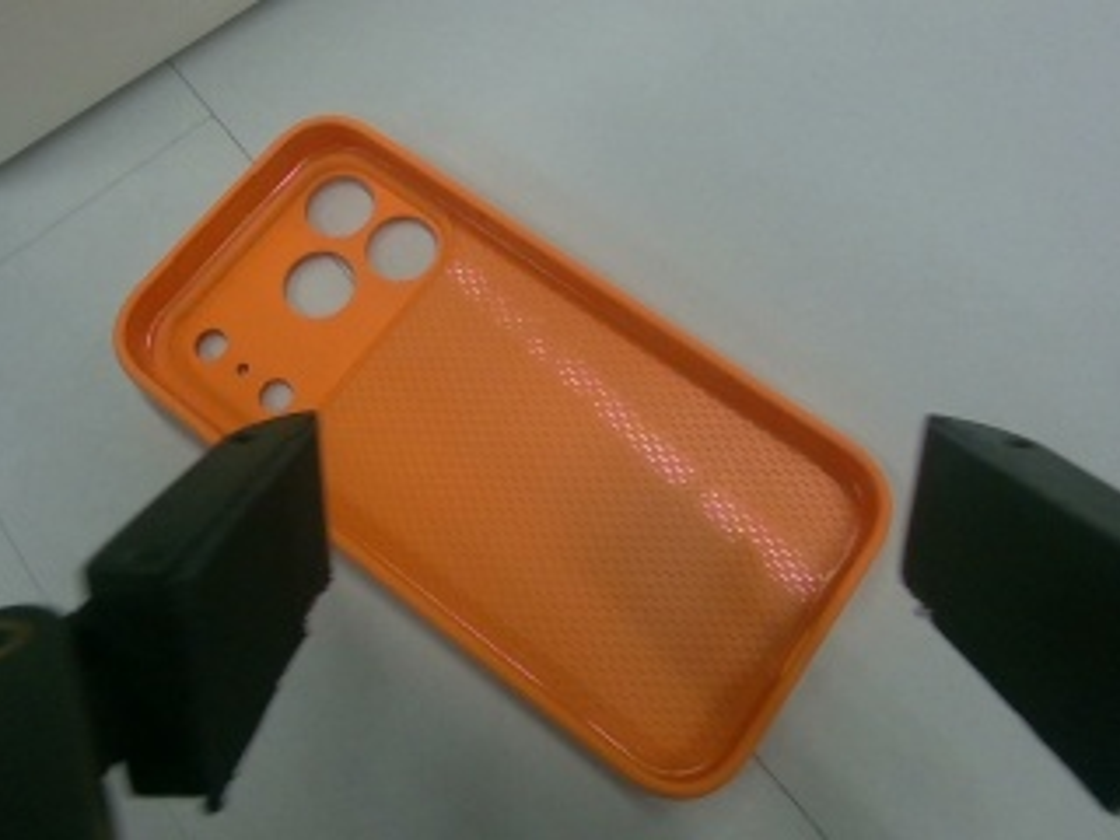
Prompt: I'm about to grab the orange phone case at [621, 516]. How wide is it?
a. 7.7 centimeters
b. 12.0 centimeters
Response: a

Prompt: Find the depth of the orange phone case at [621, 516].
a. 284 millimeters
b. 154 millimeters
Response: b

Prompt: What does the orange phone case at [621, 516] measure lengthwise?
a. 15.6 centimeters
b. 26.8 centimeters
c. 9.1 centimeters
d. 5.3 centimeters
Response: a

